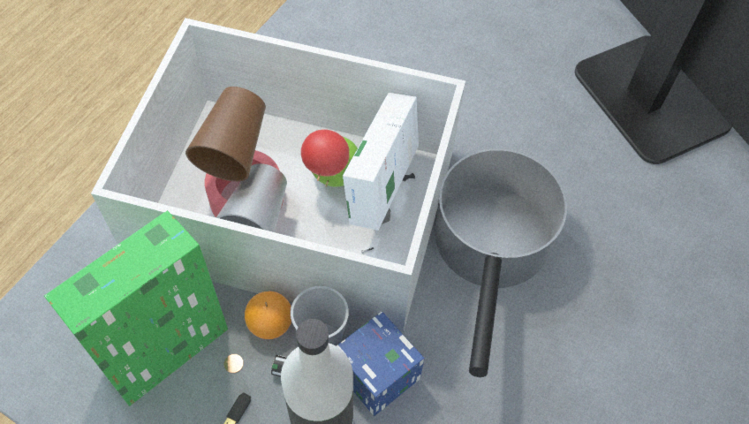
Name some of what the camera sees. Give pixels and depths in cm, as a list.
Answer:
- box (382, 362): 98.4 cm

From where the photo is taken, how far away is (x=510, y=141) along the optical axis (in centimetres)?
125.0

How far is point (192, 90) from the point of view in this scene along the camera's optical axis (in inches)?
47.29

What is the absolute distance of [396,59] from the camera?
52.34 inches

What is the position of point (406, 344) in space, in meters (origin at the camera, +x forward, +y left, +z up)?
(0.996, -0.039, -0.162)

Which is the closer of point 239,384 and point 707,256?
point 239,384

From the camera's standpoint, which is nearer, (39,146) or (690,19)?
(690,19)

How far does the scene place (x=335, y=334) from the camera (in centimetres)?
98.6

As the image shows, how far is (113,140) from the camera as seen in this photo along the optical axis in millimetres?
2305

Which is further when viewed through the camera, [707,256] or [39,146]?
[39,146]

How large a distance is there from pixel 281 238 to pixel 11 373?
1.332 feet

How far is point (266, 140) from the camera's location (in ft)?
4.059

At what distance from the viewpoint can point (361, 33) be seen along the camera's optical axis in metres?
1.357

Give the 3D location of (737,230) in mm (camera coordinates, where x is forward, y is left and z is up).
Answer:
(1177, -525, -27)

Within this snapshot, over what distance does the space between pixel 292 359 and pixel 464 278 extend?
14.26 inches

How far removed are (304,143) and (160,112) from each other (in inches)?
7.97

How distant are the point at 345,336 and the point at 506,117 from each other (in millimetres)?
441

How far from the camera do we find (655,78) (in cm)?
121.8
